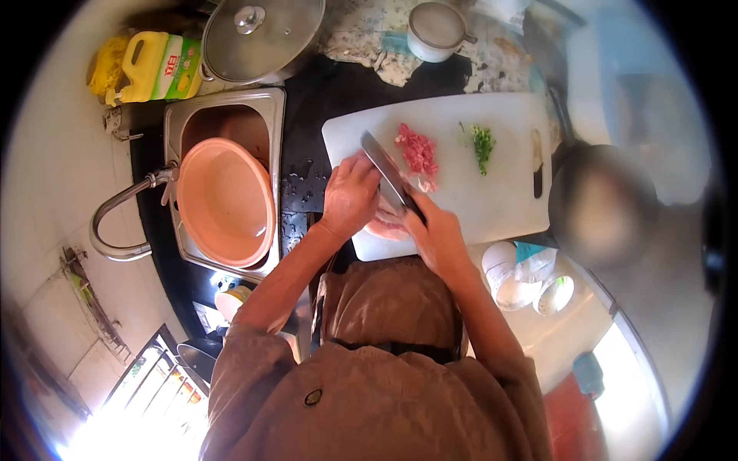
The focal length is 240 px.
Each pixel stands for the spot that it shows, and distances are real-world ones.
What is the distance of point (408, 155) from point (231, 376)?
1.391 feet

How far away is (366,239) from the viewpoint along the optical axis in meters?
0.477

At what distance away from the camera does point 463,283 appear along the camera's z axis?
29.2 cm

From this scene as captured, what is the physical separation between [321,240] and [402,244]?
17.6 cm

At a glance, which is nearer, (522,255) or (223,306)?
(223,306)

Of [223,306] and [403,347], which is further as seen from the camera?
[223,306]

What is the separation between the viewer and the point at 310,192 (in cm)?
46.1

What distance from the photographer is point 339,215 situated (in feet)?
1.198

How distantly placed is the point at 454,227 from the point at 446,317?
175 mm

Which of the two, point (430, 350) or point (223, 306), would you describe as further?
point (223, 306)

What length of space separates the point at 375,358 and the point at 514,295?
50.89 inches

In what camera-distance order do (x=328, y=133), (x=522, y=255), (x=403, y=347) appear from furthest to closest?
(x=522, y=255) > (x=328, y=133) > (x=403, y=347)

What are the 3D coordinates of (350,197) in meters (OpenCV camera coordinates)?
(-0.015, -0.062, 0.354)

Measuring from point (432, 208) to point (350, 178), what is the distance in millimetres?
130

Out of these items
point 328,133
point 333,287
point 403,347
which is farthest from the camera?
point 333,287

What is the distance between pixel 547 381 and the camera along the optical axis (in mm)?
1757

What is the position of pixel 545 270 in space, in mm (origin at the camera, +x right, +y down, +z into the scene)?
(791, 137, 772)

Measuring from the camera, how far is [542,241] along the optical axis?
84.8 cm

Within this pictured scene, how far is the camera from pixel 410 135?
1.200 ft

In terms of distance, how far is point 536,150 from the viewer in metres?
0.346

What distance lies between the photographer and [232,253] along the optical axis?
0.729 meters

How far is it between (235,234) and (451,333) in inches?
26.44

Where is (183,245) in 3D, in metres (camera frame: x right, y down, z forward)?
(-0.553, 0.022, 0.586)
